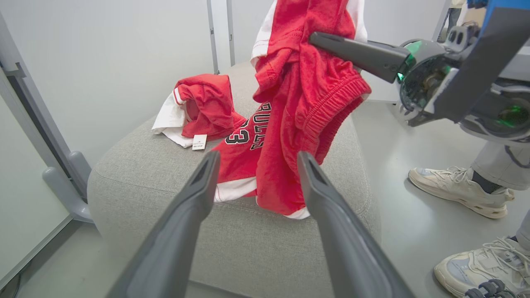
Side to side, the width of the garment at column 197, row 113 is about 11.0 cm.
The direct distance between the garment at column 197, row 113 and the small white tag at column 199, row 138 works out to 5.0 cm.
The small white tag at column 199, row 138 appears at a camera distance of 37.9 cm.
